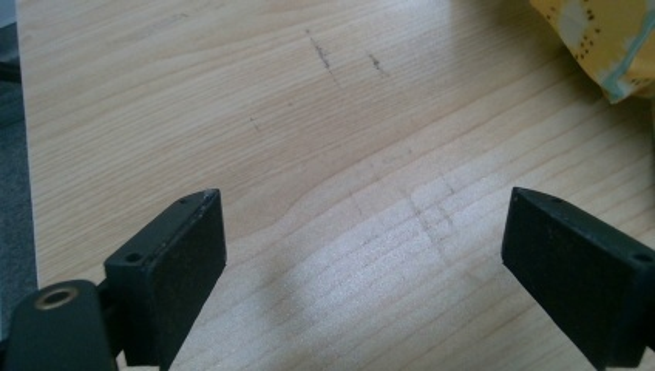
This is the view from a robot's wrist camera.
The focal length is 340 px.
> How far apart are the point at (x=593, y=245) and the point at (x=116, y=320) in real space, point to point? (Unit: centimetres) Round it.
~9 centimeters.
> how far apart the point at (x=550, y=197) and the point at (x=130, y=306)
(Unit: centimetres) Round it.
~10 centimeters.
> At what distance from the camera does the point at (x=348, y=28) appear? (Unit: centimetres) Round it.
~17 centimeters.
